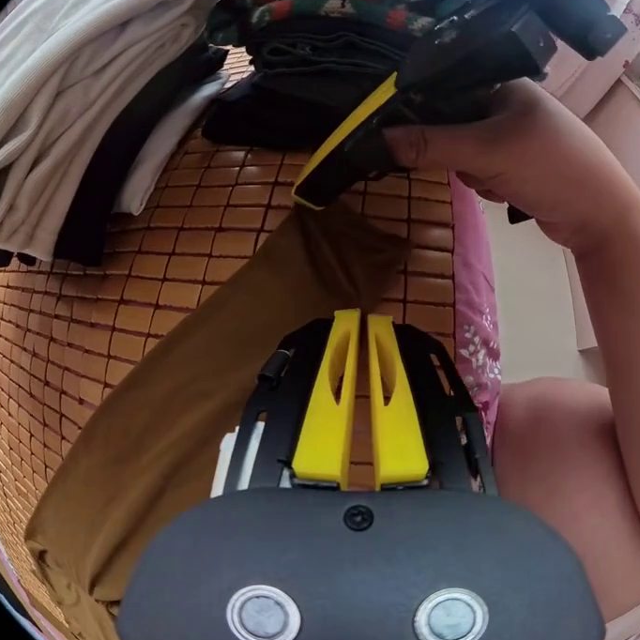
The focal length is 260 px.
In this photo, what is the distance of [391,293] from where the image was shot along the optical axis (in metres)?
0.212

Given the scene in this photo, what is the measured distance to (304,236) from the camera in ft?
0.752

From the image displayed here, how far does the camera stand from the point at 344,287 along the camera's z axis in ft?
0.706

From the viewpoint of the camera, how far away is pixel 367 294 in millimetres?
212

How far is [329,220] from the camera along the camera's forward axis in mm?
228

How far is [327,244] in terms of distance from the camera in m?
0.225
